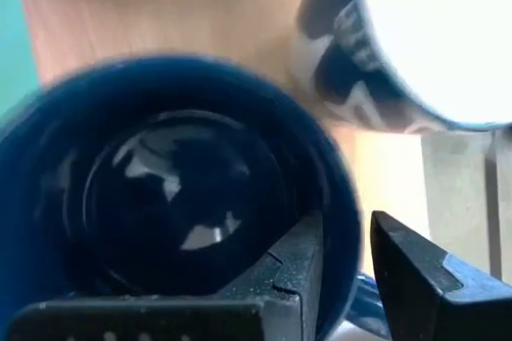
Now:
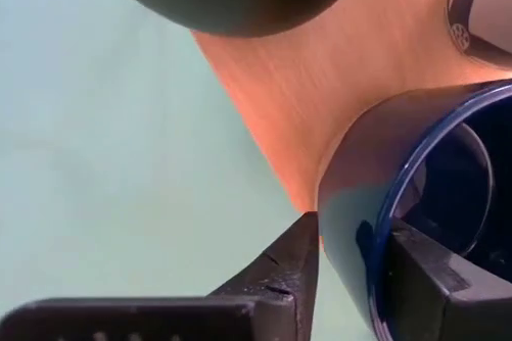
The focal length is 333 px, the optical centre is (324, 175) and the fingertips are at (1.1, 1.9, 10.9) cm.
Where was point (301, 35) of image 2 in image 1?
[134, 11]
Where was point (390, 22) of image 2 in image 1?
[229, 37]
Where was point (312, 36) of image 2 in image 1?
[145, 16]
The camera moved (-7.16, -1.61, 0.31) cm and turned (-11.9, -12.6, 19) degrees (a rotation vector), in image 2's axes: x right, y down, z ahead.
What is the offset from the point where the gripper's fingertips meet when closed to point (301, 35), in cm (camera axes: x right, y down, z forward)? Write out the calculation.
In image 1: (134, 11)
Lens distortion: small
Corrected for the turn = (134, 11) rotated by (11.9, 12.6, -19) degrees = (154, 4)
Parallax in x = 154 - 301 = -147 px
Pixels from centre = 154 - 324 = -170 px
Depth = (focal length · move right - pixels from centre · move ahead) / parallax = (333 · (-7.16) - (-170) · 0.31) / (-147) = (-2384.28 - (-52.7)) / (-147) = -2331.58 / (-147) = 15.9 cm
Right of the camera = (x - centre x) · depth / focal length = (301 - 324) · 15.9 / 333 = -1.1 cm
Down from the camera = (y - centre y) · depth / focal length = (35 - 175) · 15.9 / 333 = -6.7 cm
Offset = (right, down, depth) - fingertips = (-1.1, -6.7, 15.9) - (1.1, 1.9, 10.9) = (-2.2, -8.6, 5.0) cm
Between the fingers? no
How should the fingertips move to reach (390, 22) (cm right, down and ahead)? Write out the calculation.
In image 1: (229, 37)
Lens distortion: small
Corrected for the turn = (229, 37) rotated by (11.9, 12.6, -19) degrees = (245, -11)
Parallax in x = 245 - 390 = -145 px
Pixels from centre = 245 - 324 = -79 px
Depth = (focal length · move right - pixels from centre · move ahead) / parallax = (333 · (-7.16) - (-79) · 0.31) / (-145) = (-2384.28 - (-24.49)) / (-145) = -2359.79 / (-145) = 16.3 cm
Right of the camera = (x - centre x) · depth / focal length = (390 - 324) · 16.3 / 333 = 3.2 cm
Down from the camera = (y - centre y) · depth / focal length = (22 - 175) · 16.3 / 333 = -7.5 cm
Offset = (right, down, depth) - fingertips = (3.2, -7.5, 16.3) - (1.1, 1.9, 10.9) = (2.1, -9.4, 5.4) cm
Between the fingers? no
